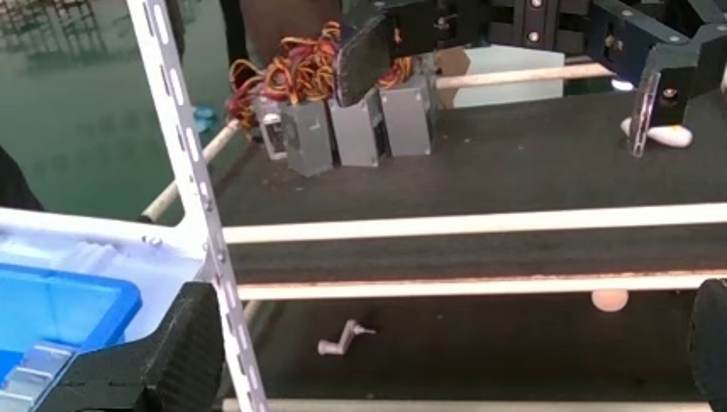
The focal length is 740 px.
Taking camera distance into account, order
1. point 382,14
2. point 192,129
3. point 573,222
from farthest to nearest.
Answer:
point 573,222 > point 192,129 > point 382,14

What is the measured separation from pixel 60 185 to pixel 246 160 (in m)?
1.750

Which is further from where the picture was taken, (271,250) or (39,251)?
(271,250)

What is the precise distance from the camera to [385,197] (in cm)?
134.7

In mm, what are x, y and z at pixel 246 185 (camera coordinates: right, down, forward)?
(-224, -37, 1462)

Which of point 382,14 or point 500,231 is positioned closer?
point 382,14

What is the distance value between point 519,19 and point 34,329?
420mm

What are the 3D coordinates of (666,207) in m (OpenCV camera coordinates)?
(0.457, 0.003, 1.084)

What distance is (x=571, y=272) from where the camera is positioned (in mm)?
1094

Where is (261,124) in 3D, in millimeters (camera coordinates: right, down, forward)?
(-209, -167, 1575)

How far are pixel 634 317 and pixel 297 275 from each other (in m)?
0.780

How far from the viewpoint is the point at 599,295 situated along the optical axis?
1575mm

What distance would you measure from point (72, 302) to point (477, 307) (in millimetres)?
1213

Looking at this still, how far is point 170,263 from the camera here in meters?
0.664

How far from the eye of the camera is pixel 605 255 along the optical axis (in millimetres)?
1103

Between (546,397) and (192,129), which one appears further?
(546,397)

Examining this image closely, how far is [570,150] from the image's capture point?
1.392 m

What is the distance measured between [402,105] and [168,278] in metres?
0.919

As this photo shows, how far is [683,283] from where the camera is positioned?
105.7 centimetres

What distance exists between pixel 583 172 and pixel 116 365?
4.078 feet

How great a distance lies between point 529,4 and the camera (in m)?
0.305

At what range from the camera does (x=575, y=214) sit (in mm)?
1106

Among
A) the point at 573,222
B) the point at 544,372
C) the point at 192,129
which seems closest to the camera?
the point at 192,129
